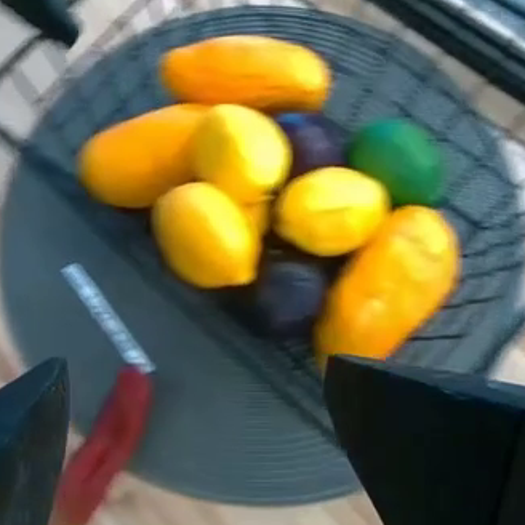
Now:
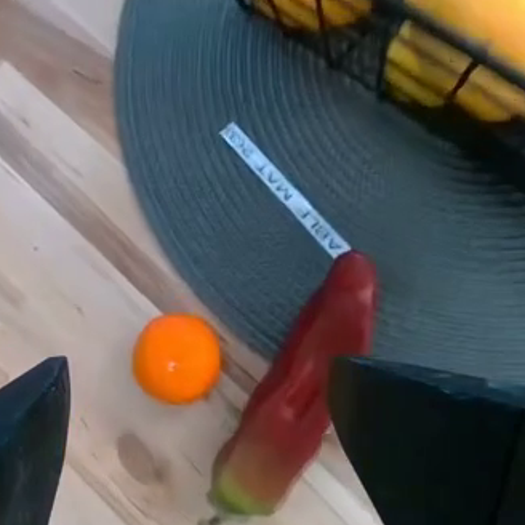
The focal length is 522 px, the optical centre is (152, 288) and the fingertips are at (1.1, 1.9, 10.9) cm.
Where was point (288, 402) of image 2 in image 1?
[85, 467]
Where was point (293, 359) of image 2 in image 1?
[91, 436]
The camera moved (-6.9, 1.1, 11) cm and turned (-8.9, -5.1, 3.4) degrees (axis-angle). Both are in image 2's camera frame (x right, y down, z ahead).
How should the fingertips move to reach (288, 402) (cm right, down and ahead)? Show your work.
In image 1: (85, 467)
Lens distortion: small
With the camera's turn undone = (85, 467) rotated by (8.9, 5.1, -3.4) degrees = (141, 382)
Parallax in x = 141 − 288 = -147 px
Pixels from centre = 141 − 152 = -11 px
Depth = (focal length × move right − pixels from centre × move ahead) / parallax = (522 × (-6.9) − (-11) × 11) / (-147) = (-3601.8 − (-121)) / (-147) = -3480.8 / (-147) = 23.7 cm
Right of the camera = (x − centre x) × depth / focal length = (288 − 152) × 23.7 / 522 = 6.2 cm
Down from the camera = (y − centre y) × depth / focal length = (402 − 288) × 23.7 / 522 = 5.2 cm
Offset = (right, down, depth) − fingertips = (6.2, 5.2, 23.7) − (1.1, 1.9, 10.9) = (5.1, 3.3, 12.8) cm
Between the fingers? no
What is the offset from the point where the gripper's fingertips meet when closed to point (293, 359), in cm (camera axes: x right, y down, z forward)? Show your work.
In image 1: (91, 436)
Lens distortion: small
With the camera's turn undone = (91, 436) rotated by (8.9, 5.1, -3.4) degrees = (145, 353)
Parallax in x = 145 − 293 = -148 px
Pixels from centre = 145 − 152 = -7 px
Depth = (focal length × move right − pixels from centre × move ahead) / parallax = (522 × (-6.9) − (-7) × 11) / (-148) = (-3601.8 − (-77)) / (-148) = -3524.8 / (-148) = 23.8 cm
Right of the camera = (x − centre x) × depth / focal length = (293 − 152) × 23.8 / 522 = 6.4 cm
Down from the camera = (y − centre y) × depth / focal length = (359 − 288) × 23.8 / 522 = 3.2 cm
Offset = (right, down, depth) − fingertips = (6.4, 3.2, 23.8) − (1.1, 1.9, 10.9) = (5.3, 1.3, 12.9) cm
Between the fingers? no
